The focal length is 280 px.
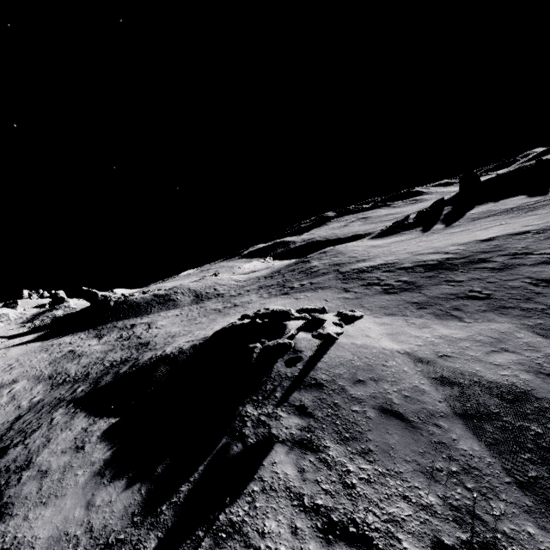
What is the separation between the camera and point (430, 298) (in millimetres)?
13008

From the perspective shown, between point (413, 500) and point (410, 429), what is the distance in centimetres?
167

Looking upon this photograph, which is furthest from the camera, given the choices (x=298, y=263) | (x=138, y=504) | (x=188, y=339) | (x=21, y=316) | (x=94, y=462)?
(x=21, y=316)

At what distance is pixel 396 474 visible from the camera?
19.4 ft

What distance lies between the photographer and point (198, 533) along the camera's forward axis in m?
5.19

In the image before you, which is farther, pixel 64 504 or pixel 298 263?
pixel 298 263

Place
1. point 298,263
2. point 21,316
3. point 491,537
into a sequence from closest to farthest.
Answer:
point 491,537
point 298,263
point 21,316

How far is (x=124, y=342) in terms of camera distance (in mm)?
25516

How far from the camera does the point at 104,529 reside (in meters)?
5.97

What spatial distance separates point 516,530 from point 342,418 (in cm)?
363

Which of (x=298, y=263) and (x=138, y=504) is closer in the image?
(x=138, y=504)

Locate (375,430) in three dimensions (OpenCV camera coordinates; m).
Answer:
(2.53, 3.94, 6.95)

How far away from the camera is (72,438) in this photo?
9922 millimetres

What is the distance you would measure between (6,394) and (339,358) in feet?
76.6

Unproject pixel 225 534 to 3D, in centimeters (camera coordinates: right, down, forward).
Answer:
(-92, 482, 510)

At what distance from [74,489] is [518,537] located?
1006 centimetres

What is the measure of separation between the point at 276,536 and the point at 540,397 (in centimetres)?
676

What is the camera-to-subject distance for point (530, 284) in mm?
11359

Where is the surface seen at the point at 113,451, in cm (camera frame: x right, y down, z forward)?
(-505, 550, 857)

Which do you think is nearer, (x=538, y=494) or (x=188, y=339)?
(x=538, y=494)

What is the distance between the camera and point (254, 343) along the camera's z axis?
10.9m

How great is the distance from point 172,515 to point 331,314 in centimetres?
1068

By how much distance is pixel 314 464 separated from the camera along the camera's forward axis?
6.33 metres
